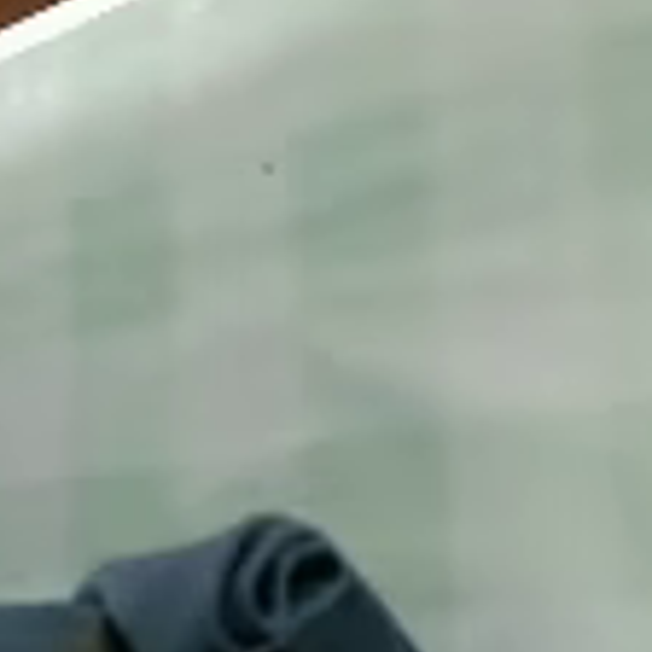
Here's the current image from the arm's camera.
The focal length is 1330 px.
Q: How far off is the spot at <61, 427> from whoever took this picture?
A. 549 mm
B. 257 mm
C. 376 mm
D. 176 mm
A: C.
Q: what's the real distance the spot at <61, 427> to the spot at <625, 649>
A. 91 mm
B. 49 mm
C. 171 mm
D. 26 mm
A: C.
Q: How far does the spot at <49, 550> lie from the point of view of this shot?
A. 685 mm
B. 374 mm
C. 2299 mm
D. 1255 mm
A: B.
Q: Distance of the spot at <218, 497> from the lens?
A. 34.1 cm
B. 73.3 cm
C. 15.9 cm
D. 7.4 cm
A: A.
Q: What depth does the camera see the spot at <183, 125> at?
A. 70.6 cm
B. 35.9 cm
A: B.
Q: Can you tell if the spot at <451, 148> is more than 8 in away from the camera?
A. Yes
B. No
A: A.
